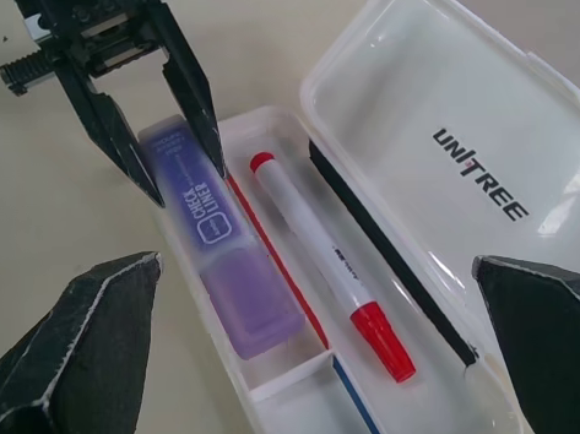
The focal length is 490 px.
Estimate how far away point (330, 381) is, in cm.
19.4
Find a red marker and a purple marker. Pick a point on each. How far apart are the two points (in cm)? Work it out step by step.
Red marker: at (350, 289), depth ≈ 20.6 cm
Purple marker: at (254, 302), depth ≈ 19.0 cm
Offset in the image plane ≈ 3.9 cm
Depth offset = 20.6 − 19.0 = 1.6 cm
Distance = √(offset in the image plane² + depth offset²) = √(3.9² + 1.6²) = 4.2 cm
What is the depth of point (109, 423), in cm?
7.2
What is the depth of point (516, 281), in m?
0.086
